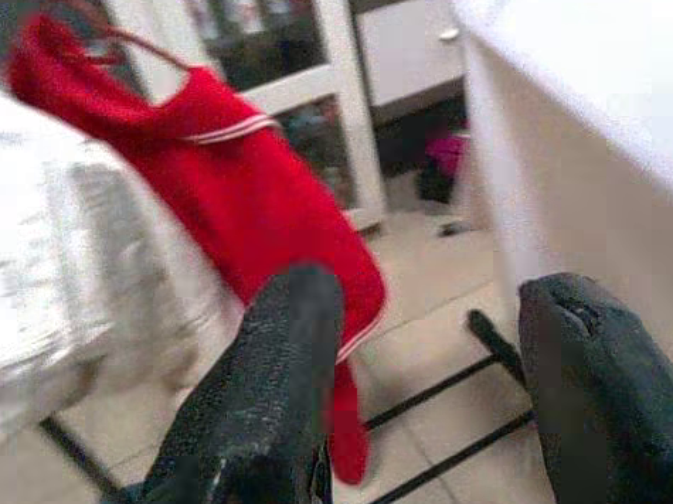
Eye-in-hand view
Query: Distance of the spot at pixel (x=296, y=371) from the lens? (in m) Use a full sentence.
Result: The camera's distance to the spot at pixel (x=296, y=371) comes out to 0.068 meters.
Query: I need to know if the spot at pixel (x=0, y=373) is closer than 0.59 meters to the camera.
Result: yes
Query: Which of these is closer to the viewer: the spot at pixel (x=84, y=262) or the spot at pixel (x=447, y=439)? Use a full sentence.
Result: Between the spot at pixel (x=84, y=262) and the spot at pixel (x=447, y=439), the one closer to the camera is the spot at pixel (x=84, y=262).
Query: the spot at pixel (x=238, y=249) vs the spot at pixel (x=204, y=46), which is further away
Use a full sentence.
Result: Comparing how far the spot at pixel (x=238, y=249) and the spot at pixel (x=204, y=46) are from the camera, the farther is the spot at pixel (x=204, y=46).
